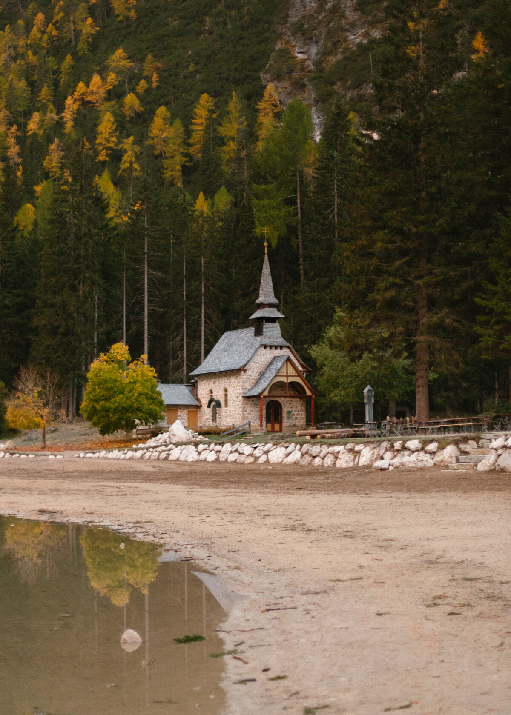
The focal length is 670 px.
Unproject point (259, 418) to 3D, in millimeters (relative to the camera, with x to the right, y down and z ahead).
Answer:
(253, 3841, 42031)

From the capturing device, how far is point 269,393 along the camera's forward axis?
42.2m

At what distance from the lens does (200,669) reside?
4766mm

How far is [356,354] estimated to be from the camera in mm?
31562

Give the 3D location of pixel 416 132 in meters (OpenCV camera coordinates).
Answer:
(7.21, -10.07, 30.19)

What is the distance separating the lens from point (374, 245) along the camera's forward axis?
29.5 metres

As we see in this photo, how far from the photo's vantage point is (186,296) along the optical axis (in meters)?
61.5

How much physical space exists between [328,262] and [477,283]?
78.6ft

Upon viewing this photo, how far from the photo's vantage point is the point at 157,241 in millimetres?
60531

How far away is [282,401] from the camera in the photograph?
42.6m

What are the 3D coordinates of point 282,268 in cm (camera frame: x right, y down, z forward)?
(230, -772, 5825)

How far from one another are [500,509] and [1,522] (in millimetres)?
8946

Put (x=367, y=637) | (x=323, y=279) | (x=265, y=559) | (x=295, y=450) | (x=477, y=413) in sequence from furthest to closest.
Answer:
(x=323, y=279)
(x=477, y=413)
(x=295, y=450)
(x=265, y=559)
(x=367, y=637)

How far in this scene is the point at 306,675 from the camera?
4523 millimetres

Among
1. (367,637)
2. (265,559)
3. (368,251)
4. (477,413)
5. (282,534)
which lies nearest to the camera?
(367,637)

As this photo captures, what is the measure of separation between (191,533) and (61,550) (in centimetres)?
200

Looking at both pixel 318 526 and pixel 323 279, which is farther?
pixel 323 279

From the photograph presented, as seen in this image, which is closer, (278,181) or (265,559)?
(265,559)

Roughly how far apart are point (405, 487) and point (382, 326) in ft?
50.3

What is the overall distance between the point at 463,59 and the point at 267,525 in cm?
2762

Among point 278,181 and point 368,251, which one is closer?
point 368,251

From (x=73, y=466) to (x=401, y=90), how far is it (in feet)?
71.6

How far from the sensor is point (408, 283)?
2970cm
